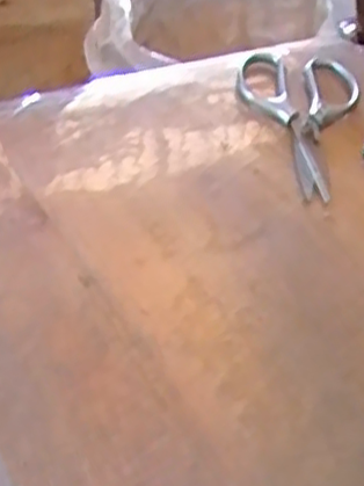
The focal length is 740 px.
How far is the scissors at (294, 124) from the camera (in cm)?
57.5
